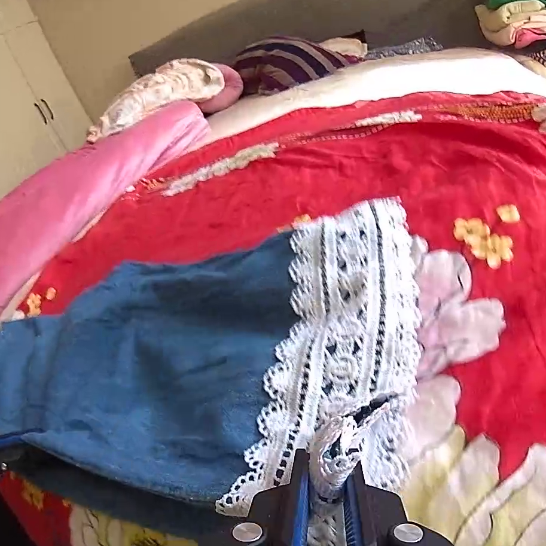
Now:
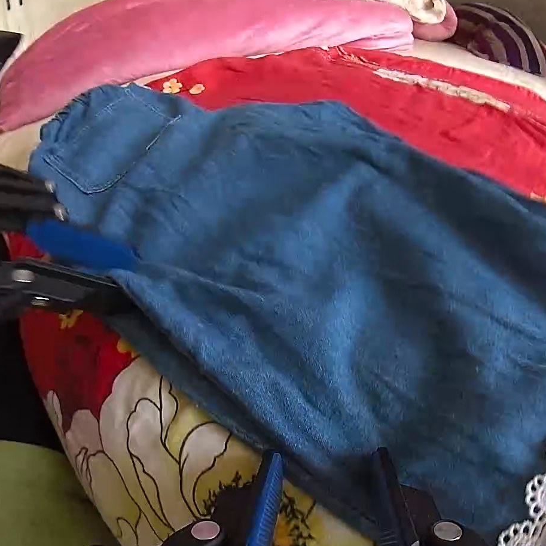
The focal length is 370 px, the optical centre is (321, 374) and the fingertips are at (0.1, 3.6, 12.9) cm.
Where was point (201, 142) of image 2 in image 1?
[54, 348]
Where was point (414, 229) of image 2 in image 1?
[167, 341]
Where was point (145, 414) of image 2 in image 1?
[87, 533]
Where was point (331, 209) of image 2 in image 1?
[125, 356]
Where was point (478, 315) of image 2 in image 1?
[204, 371]
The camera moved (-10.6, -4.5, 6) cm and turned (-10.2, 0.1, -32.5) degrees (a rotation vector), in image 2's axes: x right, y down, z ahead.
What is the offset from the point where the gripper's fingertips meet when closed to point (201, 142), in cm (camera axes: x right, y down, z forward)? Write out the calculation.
In image 1: (54, 348)
Lens distortion: too large to triangulate
Depth by eye ≈ 20.5 cm
Right of the camera ≈ -8.2 cm
Down from the camera ≈ -15.7 cm
From the fingertips = (right, down, depth) - fingertips = (-8.2, -15.7, 20.5) - (0.1, 3.6, 12.9) = (-8.3, -19.3, 7.6) cm
Between the fingers? no
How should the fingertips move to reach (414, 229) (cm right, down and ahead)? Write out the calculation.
In image 1: (167, 341)
Lens distortion: too large to triangulate
Depth by eye ≈ 15.9 cm
Right of the camera ≈ 4.3 cm
Down from the camera ≈ -6.7 cm
From the fingertips = (right, down, depth) - fingertips = (4.3, -6.7, 15.9) - (0.1, 3.6, 12.9) = (4.2, -10.3, 3.0) cm
Between the fingers? no
